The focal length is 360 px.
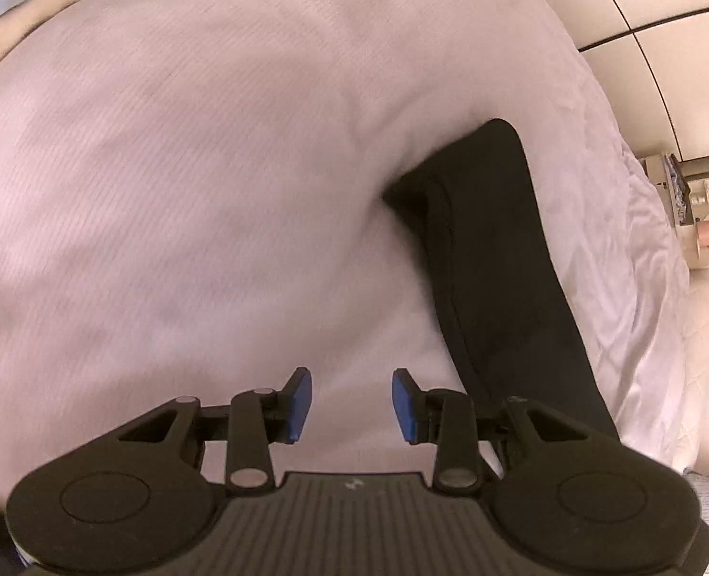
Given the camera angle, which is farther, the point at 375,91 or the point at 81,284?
the point at 375,91

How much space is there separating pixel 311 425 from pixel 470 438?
144 mm

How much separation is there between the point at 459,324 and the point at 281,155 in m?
0.182

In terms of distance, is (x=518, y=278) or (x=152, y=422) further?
(x=518, y=278)

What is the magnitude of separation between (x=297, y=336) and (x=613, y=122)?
1.084 meters

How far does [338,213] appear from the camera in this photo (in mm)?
221

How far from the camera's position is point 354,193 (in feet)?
0.747

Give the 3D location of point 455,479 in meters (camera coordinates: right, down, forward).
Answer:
(0.019, 0.037, 0.059)

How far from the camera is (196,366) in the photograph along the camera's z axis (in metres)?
0.168

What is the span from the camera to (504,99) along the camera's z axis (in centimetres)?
31.7

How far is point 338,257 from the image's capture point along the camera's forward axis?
0.220 metres

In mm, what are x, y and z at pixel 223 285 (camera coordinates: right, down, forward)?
(-69, -1, 180)

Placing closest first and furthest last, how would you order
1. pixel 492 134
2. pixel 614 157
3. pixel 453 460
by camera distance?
pixel 453 460, pixel 492 134, pixel 614 157

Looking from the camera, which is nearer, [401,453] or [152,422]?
[152,422]

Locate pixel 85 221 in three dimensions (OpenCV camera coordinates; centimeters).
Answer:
(-13.7, -3.4, 14.1)

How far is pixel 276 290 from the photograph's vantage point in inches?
7.75

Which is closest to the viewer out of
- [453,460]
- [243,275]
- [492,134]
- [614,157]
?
[453,460]

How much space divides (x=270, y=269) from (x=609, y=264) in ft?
2.089

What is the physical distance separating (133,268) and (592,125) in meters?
0.853

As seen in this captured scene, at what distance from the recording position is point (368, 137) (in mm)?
234

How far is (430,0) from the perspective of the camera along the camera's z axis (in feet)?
0.831

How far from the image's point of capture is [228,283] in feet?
0.597

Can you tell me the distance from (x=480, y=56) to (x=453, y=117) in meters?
0.096
